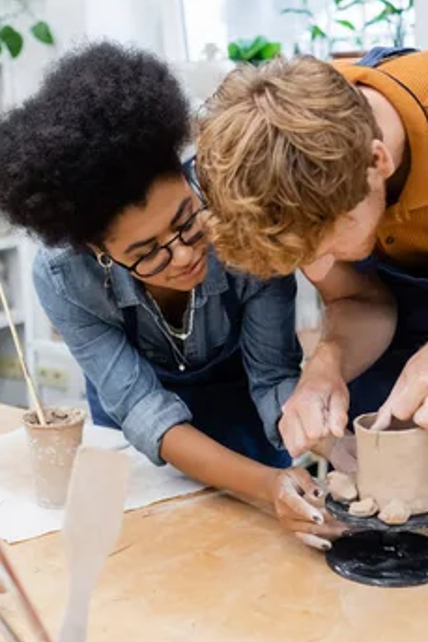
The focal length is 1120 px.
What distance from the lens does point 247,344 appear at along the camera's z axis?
5.84ft

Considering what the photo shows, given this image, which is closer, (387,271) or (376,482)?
(376,482)

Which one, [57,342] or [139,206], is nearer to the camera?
[139,206]

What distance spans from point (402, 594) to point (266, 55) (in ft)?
8.22

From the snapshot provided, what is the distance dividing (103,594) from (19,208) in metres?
0.53

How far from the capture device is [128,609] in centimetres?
131

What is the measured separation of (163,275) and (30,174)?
0.24 m

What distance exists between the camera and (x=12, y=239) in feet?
13.8

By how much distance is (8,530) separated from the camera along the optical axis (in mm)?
1540

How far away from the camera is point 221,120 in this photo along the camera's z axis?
121 centimetres

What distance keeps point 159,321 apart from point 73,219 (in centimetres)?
33

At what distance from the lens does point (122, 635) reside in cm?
125

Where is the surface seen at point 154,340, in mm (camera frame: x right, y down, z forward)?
(-97, 32, 1825)

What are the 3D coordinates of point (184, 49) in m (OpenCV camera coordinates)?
(-0.11, -0.97, 3.99)

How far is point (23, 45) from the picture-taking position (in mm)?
4001

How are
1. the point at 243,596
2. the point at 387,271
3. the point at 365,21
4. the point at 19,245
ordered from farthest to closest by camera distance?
the point at 19,245, the point at 365,21, the point at 387,271, the point at 243,596

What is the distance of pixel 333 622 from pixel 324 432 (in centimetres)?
26

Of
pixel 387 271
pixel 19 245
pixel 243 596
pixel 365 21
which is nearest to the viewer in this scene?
pixel 243 596

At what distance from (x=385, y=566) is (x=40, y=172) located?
0.67 m

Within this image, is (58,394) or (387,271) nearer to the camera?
(387,271)

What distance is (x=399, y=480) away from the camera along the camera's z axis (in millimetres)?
1344

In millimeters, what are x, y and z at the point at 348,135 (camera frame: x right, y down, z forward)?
(143, -198, 1199)

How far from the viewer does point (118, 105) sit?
1.49 meters
